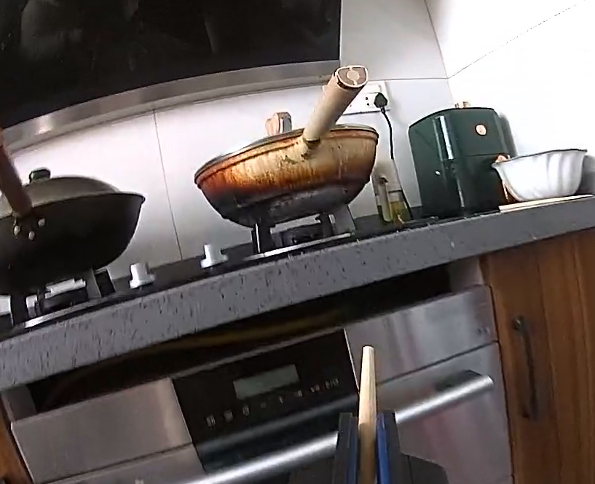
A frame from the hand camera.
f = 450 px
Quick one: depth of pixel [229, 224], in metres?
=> Pixel [229, 224] sits about 1.023 metres away.
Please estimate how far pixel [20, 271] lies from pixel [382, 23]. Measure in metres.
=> It's about 1.068 metres.
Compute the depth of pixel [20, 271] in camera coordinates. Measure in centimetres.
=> It's about 57.1 centimetres away.
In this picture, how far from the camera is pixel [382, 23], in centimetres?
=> 114.6 centimetres.
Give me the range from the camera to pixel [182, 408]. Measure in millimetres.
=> About 432 millimetres from the camera.
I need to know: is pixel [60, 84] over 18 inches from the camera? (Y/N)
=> Y
